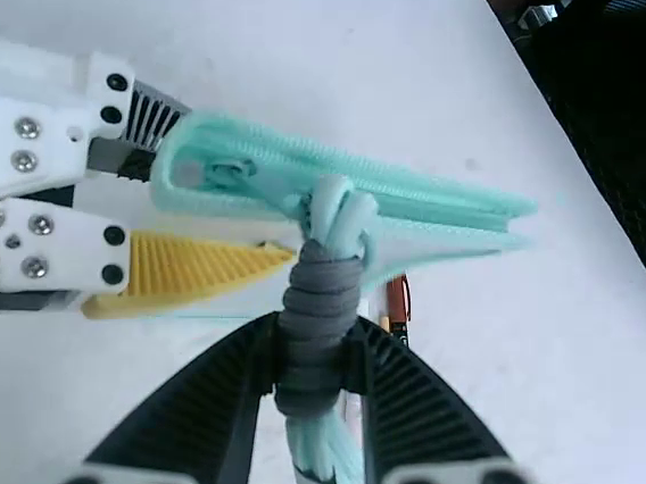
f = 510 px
Can you tell how far pixel (x=483, y=15) is from the camera? No need to be exact.
Answer: ~46 cm
Which object, pixel (x=90, y=352) or pixel (x=341, y=226), has more distance to the camera?
Answer: pixel (x=90, y=352)
Quick one: pixel (x=516, y=290) or pixel (x=0, y=144), which is farther out from the camera?
Answer: pixel (x=516, y=290)
dist pixel (x=289, y=16) to pixel (x=516, y=290)? No need to be exact.
Answer: ~27 cm
please estimate depth for pixel (x=487, y=165)
No need to be exact.
Answer: ~42 cm
How far is pixel (x=289, y=16) from me, looking through this camera? No need to be exact.
Answer: ~40 cm
